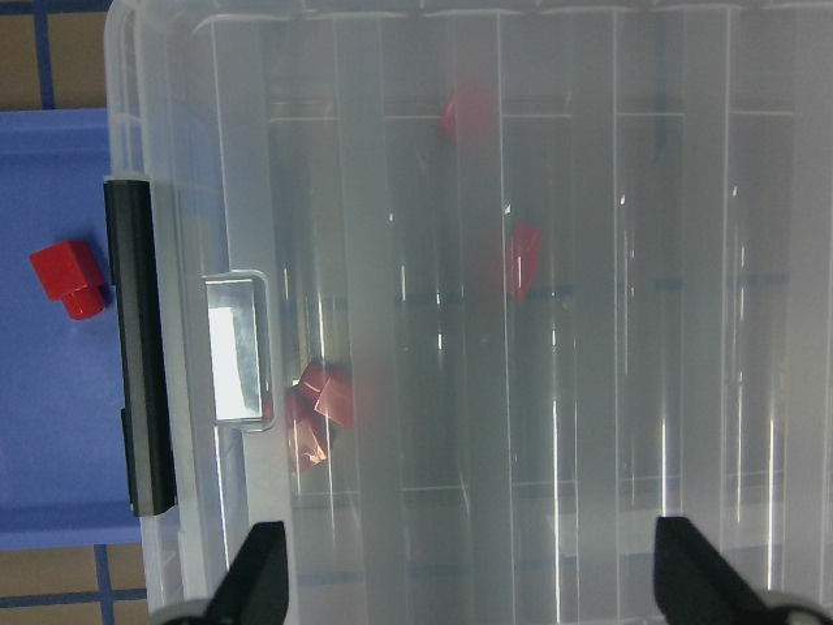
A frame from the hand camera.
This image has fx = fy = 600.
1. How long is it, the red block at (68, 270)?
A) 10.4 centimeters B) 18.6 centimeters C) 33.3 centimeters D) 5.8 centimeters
D
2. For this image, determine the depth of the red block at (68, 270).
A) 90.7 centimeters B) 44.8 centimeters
B
